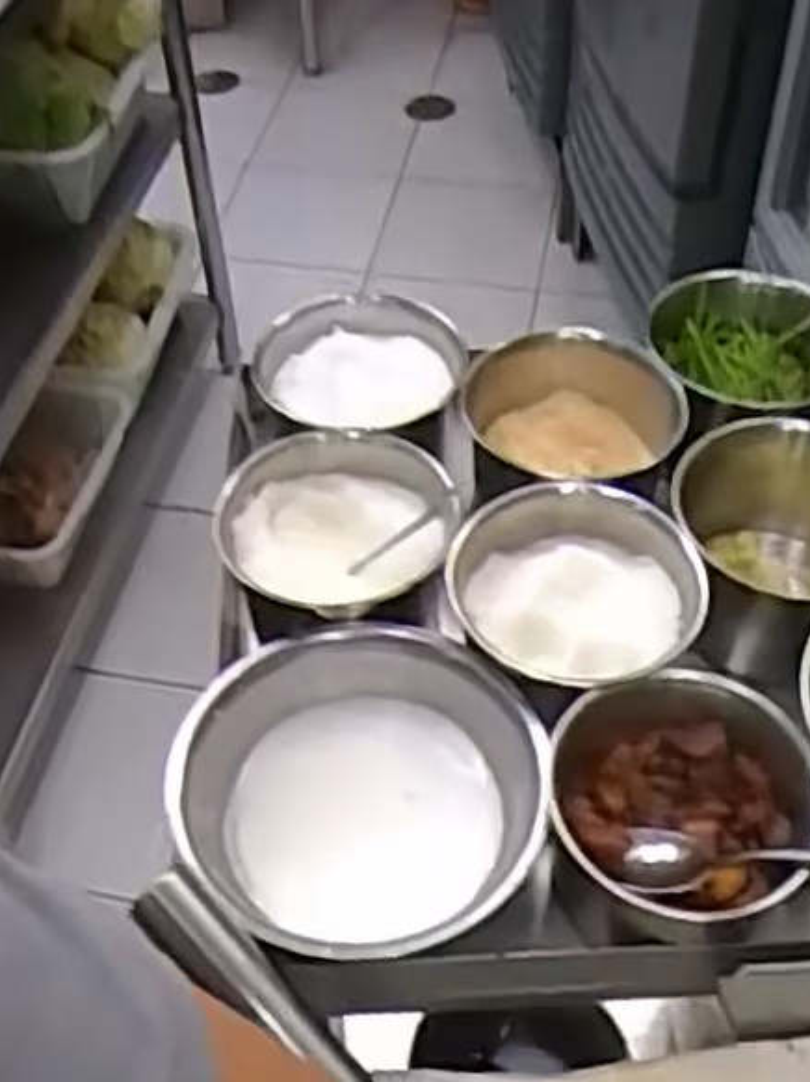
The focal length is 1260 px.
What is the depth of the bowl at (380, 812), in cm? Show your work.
Edges: (163, 792), (549, 792)
Actual span ≈ 18.6 cm
Span in the image = 549 - 163 = 386 px
Distance from the camera = focal length * actual span / span in the image = 1260 * 18.6 / 386 = 60.7 cm
